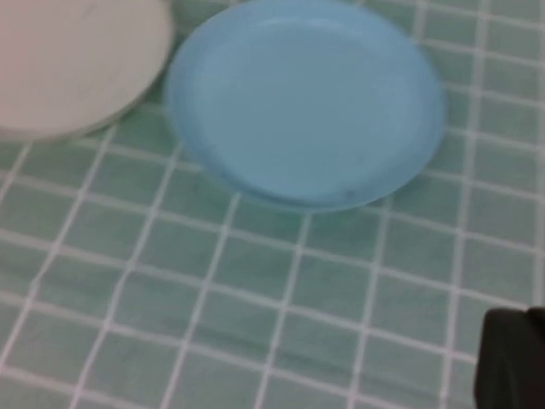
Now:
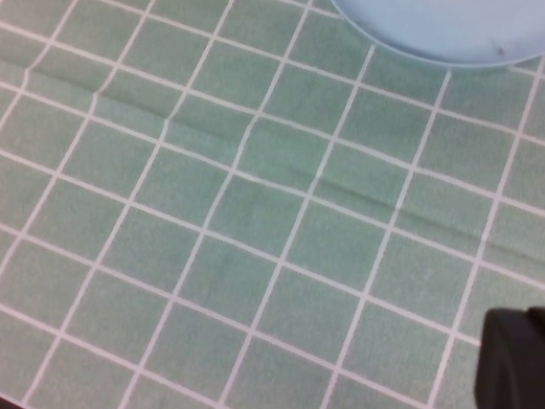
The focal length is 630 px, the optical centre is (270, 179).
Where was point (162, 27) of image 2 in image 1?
[29, 189]
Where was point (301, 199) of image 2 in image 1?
[178, 348]
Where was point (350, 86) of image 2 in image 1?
[219, 233]
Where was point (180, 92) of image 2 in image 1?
[47, 252]
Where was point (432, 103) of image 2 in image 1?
[296, 243]
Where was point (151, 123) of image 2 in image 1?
[17, 286]
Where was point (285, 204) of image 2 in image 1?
[161, 354]
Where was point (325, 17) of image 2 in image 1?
[189, 170]
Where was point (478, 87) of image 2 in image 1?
[335, 226]
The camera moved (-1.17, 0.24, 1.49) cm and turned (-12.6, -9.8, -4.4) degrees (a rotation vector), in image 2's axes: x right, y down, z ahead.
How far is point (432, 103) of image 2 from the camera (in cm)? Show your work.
Match in image 1: (296, 243)
Lens distortion: small
Without the rotation = (296, 243) rotated by (12.6, 9.8, 4.4) degrees = (407, 110)
Parallax in x = 407 − 432 = -25 px
Pixels from centre = 407 − 270 = 137 px
Depth = (focal length × move right − pixels from centre × move ahead) ÷ parallax = (630 × (-1.17) − 137 × 1.49) ÷ (-25) = (-737.1 − 204.13) ÷ (-25) = -941.23 ÷ (-25) = 37.6 cm
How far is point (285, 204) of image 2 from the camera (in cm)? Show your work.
Match in image 1: (161, 354)
Lens distortion: small
Without the rotation = (161, 354) rotated by (12.6, 9.8, 4.4) degrees = (265, 205)
Parallax in x = 265 − 285 = -20 px
Pixels from centre = 265 − 270 = -5 px
Depth = (focal length × move right − pixels from centre × move ahead) ÷ parallax = (630 × (-1.17) − (-5) × 1.49) ÷ (-20) = (-737.1 − (-7.45)) ÷ (-20) = -729.65 ÷ (-20) = 36.5 cm
